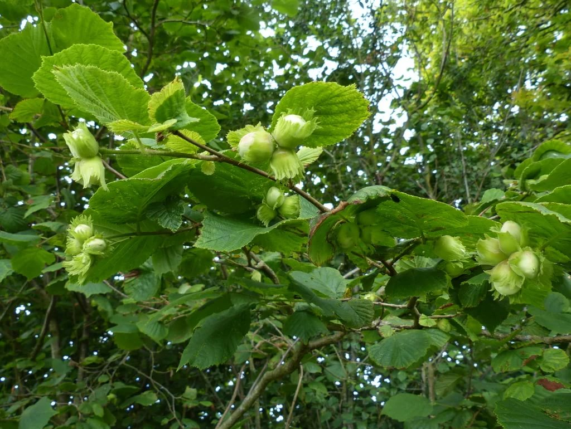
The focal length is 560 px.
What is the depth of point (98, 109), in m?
0.29
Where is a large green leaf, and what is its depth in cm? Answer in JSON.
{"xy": [232, 232], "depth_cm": 31.9}
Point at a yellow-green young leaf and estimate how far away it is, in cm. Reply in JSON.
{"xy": [82, 58], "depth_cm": 32.2}
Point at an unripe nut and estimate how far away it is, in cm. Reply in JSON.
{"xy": [256, 146], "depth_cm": 29.1}
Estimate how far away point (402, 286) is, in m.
0.36
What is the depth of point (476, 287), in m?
0.36
